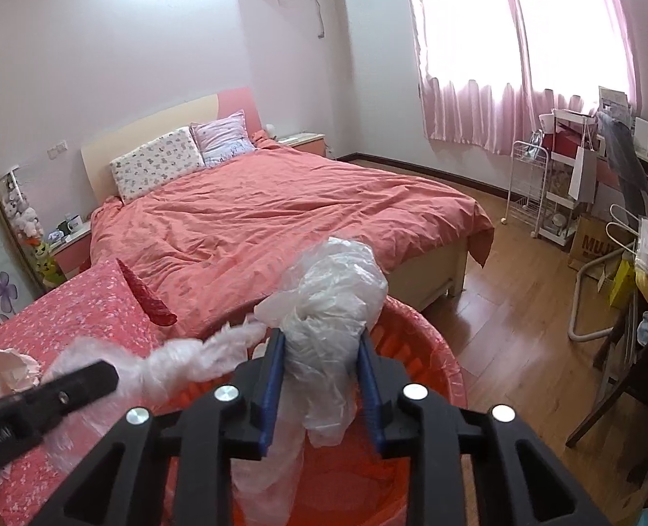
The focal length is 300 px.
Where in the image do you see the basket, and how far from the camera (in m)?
[417,336], 0.256 m

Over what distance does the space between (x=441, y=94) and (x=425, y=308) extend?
1.792 m

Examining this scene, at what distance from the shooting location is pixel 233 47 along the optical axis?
2012 millimetres

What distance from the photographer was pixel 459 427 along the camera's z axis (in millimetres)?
66

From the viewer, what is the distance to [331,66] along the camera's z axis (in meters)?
2.610

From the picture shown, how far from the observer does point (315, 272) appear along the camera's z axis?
0.135 m

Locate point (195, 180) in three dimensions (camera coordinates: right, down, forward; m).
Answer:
(-0.855, -0.550, 1.811)

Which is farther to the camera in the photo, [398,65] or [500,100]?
[398,65]

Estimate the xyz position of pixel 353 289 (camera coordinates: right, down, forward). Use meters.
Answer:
(0.012, 0.011, 0.124)

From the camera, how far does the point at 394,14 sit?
6.216 feet

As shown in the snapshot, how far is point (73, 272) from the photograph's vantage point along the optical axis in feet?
5.259

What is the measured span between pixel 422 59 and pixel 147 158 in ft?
7.438

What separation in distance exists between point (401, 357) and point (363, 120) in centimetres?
303.7

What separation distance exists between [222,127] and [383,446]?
2.486 metres

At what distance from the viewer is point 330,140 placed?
2.991m

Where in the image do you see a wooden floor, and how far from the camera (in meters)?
[514, 297], 1.190 meters

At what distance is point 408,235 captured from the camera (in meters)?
0.863

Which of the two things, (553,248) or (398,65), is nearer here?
(553,248)

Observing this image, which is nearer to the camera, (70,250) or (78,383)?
(78,383)
